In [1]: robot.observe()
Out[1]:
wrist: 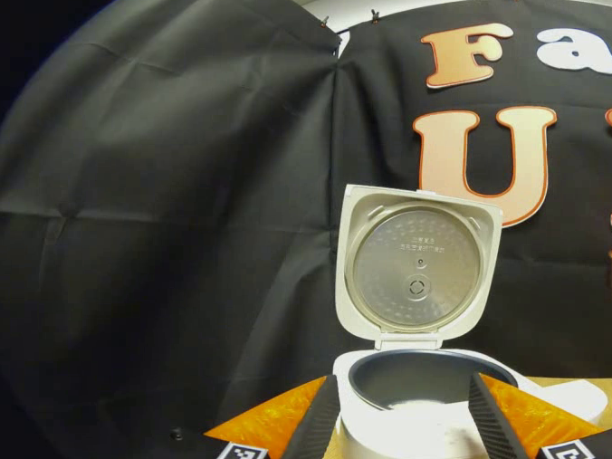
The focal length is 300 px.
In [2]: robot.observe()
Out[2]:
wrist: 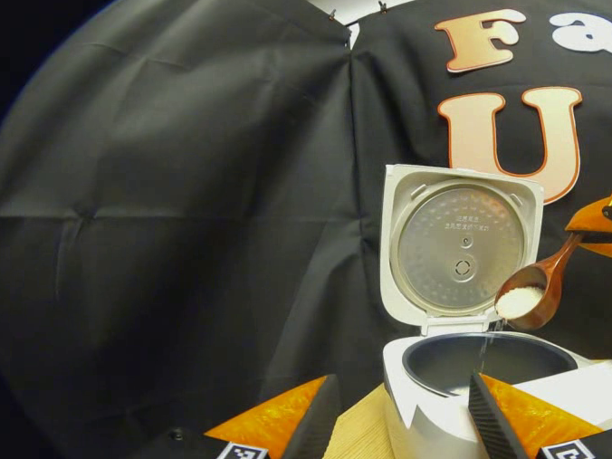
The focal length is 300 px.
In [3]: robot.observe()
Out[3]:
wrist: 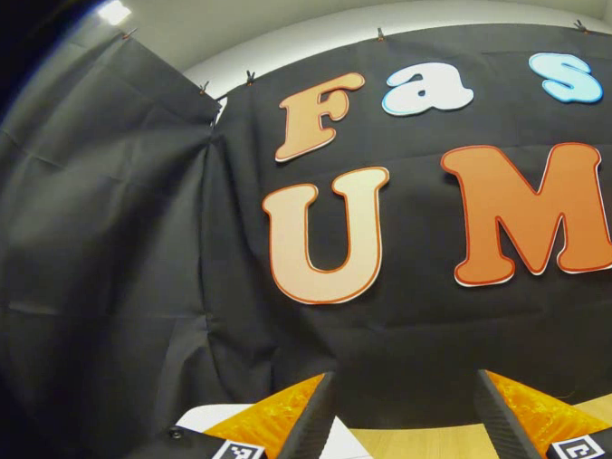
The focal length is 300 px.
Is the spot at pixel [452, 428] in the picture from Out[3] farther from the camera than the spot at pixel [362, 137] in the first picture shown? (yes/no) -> no
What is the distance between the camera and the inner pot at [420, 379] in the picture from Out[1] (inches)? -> 13.7
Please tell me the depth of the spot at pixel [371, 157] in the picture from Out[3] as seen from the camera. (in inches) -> 14.5
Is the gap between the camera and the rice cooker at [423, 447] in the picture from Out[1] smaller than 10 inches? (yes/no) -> yes
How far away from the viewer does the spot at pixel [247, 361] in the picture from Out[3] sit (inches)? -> 18.0
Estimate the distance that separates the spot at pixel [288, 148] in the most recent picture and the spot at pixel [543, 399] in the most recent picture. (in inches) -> 18.8
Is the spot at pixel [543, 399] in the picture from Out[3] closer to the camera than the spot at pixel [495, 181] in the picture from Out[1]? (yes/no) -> yes
